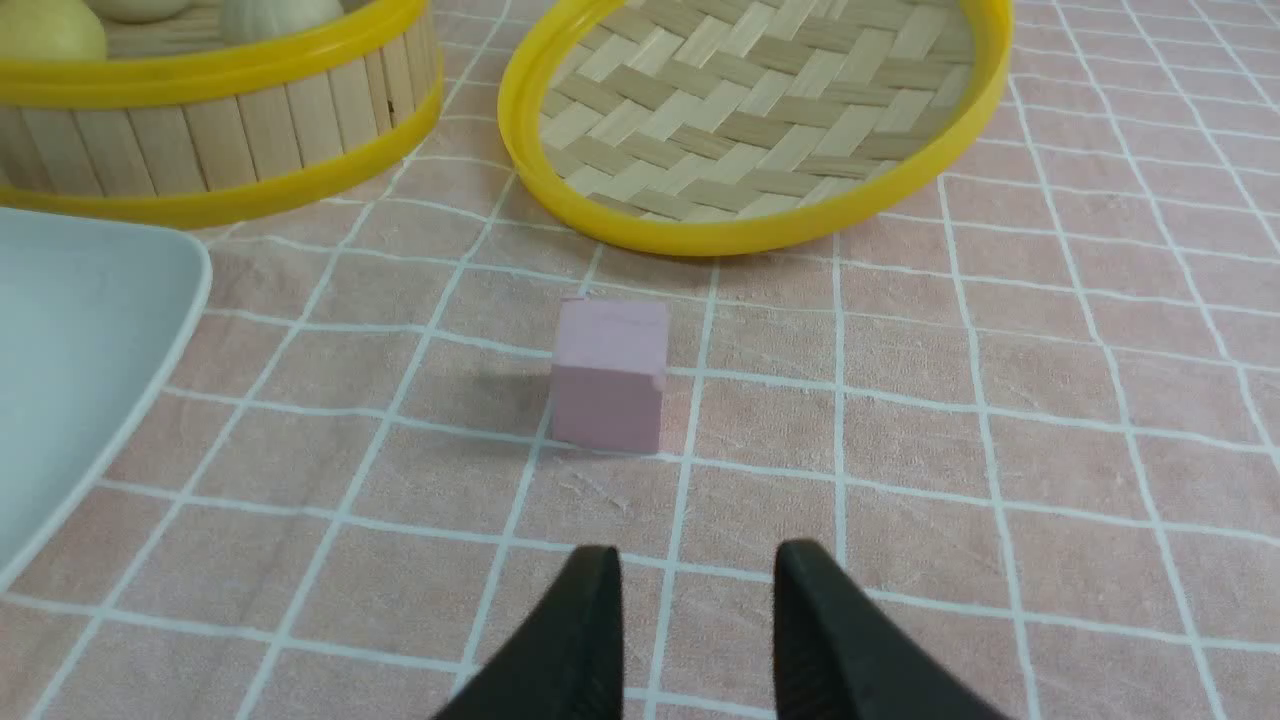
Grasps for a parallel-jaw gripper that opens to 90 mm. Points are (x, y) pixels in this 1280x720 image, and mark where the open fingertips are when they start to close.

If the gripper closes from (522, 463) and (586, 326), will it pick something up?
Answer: Yes

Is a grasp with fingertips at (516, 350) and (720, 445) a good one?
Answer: Yes

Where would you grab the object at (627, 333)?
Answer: [[524, 392], [696, 402]]

